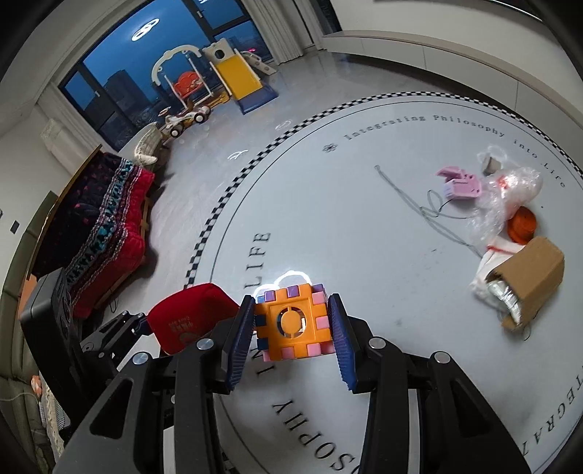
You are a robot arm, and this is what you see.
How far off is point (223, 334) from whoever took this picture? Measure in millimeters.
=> about 85 mm
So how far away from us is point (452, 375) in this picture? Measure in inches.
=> about 2.1 in
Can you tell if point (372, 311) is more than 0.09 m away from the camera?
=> yes
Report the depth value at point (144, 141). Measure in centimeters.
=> about 147.0 cm
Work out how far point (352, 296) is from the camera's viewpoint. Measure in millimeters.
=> about 220 mm
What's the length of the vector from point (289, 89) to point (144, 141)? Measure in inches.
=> about 54.8 in
